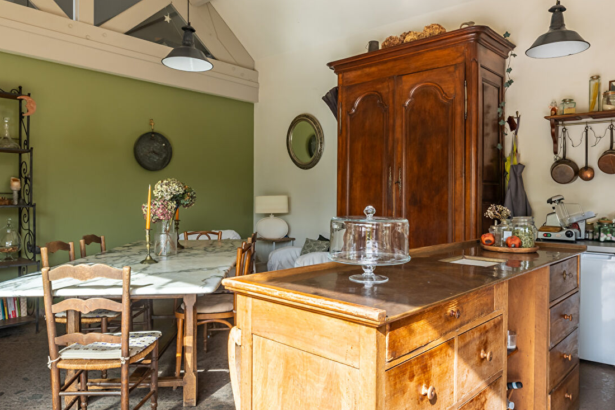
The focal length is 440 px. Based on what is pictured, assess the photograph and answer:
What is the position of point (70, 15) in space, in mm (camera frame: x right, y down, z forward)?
(-2446, -1954, 4497)

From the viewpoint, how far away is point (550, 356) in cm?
205

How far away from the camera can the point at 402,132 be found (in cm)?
385

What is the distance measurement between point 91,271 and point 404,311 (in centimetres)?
151

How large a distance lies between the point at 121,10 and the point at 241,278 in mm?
4630

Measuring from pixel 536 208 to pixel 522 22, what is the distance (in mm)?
1670

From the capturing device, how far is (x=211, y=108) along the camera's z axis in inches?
229

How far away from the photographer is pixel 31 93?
429 cm

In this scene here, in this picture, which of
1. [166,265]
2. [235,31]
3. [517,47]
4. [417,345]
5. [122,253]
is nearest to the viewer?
[417,345]

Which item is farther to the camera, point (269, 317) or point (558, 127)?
point (558, 127)

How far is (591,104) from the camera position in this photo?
356cm

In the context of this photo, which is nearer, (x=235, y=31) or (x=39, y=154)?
(x=39, y=154)

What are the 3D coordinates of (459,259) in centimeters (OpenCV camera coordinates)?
(72, 26, 209)

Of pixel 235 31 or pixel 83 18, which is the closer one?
pixel 83 18

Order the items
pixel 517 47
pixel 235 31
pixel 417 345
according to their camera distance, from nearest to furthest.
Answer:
1. pixel 417 345
2. pixel 517 47
3. pixel 235 31

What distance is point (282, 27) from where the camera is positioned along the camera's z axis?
556 centimetres

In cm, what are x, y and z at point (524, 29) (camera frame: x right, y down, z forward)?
(194, -157, 392)

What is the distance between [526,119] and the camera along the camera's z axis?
3.95 meters

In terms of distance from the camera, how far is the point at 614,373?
3080mm

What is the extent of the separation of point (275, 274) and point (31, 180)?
3497 mm

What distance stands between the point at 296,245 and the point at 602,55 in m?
3.83

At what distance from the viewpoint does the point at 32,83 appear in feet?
14.1

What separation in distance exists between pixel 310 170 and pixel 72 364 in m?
4.00
